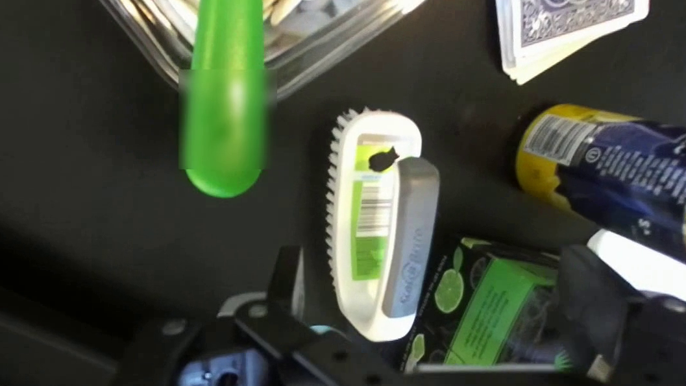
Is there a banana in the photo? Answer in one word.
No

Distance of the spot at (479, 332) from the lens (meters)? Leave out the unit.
0.241

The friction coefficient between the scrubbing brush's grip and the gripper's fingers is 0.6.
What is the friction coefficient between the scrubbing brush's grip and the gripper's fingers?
The friction coefficient is 0.6.

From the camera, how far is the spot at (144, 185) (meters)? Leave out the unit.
0.210

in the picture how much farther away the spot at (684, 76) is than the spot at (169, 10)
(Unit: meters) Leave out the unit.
0.165

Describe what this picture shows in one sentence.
A white and grey scrubbing brush lies on a dark surface among a deck of cards, a blue and yellow can, a dark box with lime pictures, a clear container and a green handle-like object, with parts of a gripper at the bottom edge.

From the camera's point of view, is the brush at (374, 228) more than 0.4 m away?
no

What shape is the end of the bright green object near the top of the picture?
The end of the bright green object is rounded.

